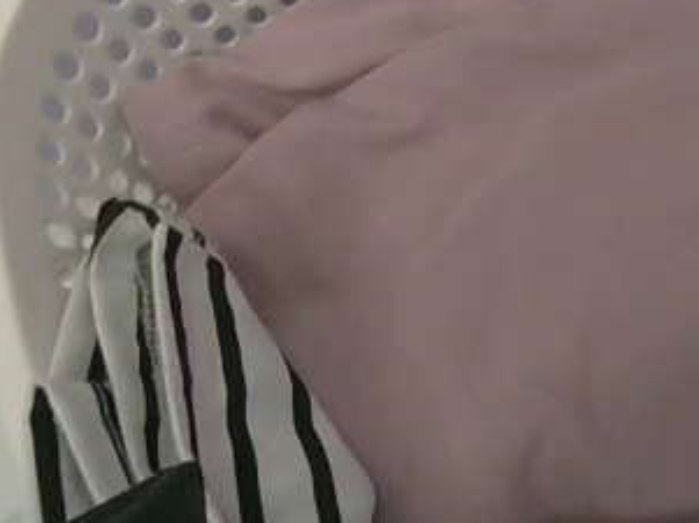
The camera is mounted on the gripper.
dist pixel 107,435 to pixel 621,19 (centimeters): 17.4
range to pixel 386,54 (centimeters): 27.9
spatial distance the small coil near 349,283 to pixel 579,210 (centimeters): no small coil in view
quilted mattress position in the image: not found
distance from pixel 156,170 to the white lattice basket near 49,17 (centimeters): 4.7
